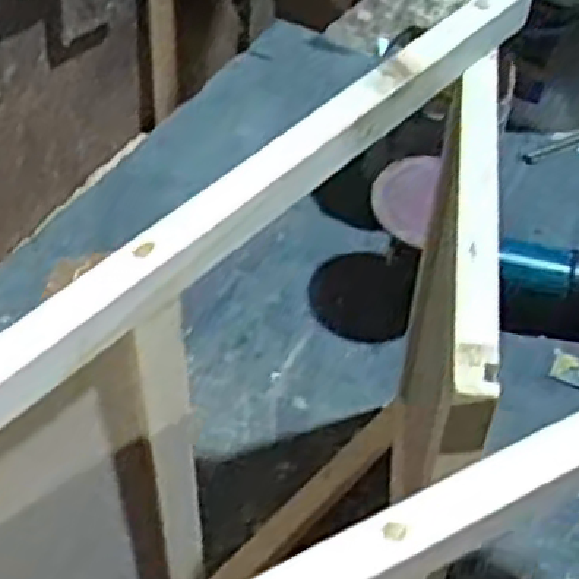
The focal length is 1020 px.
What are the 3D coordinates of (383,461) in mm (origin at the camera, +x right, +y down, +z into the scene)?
(75, 136, 811)

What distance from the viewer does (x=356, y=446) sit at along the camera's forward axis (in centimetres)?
82.3

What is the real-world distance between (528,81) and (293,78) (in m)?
0.269

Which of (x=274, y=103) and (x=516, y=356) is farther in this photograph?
(x=274, y=103)

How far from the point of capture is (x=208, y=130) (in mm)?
1105

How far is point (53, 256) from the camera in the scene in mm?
937

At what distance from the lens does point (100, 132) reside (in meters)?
1.380

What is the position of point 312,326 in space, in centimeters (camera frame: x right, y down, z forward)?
(2.1, 3.4, 92.2)

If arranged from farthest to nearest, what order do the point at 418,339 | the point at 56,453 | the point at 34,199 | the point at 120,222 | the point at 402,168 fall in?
the point at 34,199 → the point at 120,222 → the point at 402,168 → the point at 418,339 → the point at 56,453

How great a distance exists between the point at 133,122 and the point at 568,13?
2.178ft

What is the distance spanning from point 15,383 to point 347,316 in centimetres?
55.9

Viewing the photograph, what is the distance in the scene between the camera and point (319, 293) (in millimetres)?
935

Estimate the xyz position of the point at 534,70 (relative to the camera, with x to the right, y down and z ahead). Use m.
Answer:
(0.258, -0.230, 1.059)

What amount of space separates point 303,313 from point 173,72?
25.14 inches

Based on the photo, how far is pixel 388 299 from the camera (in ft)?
3.158

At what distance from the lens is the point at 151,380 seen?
469 millimetres

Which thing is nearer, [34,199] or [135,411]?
[135,411]

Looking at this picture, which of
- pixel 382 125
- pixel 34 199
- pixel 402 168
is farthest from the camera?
pixel 34 199

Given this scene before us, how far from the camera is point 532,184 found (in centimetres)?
101.2

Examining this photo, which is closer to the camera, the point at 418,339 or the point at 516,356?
the point at 418,339

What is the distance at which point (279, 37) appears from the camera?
117.3 cm

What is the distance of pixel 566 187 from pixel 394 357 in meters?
0.282
